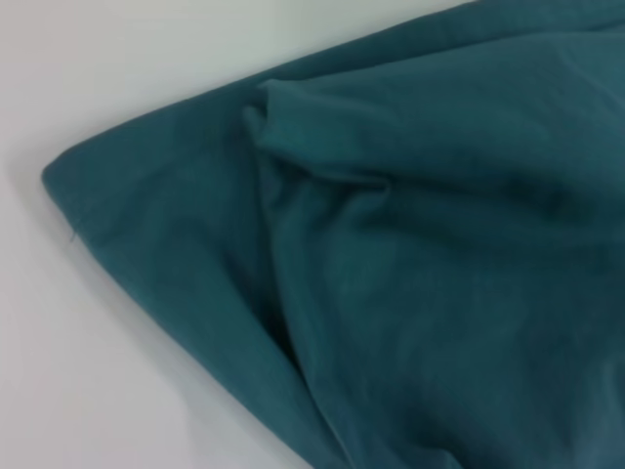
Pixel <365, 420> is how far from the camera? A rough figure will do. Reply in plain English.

Pixel <365, 420> sits about 213 mm away.

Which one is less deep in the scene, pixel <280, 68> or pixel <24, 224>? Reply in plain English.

It's pixel <24, 224>.

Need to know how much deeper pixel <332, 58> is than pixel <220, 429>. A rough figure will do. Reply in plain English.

Depth difference is 59 mm.

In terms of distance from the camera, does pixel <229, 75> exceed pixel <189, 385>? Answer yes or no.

Yes

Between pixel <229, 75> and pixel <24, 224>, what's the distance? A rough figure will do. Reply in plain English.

My estimate is 99 mm.

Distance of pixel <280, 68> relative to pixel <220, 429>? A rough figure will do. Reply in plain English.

Looks like 147 mm.

